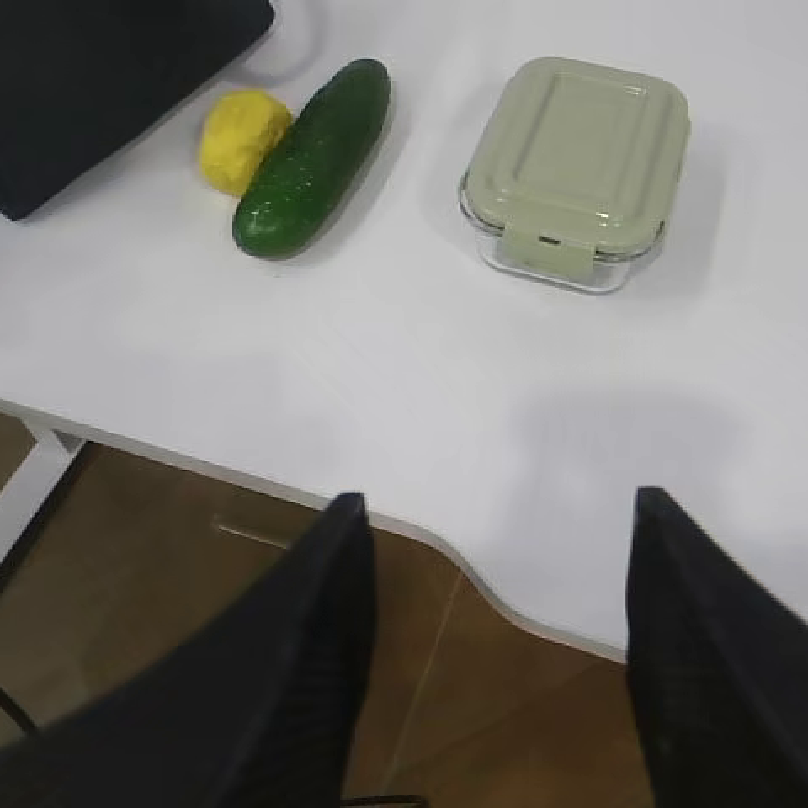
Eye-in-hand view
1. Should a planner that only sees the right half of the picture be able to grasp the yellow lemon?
no
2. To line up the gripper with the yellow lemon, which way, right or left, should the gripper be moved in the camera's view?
left
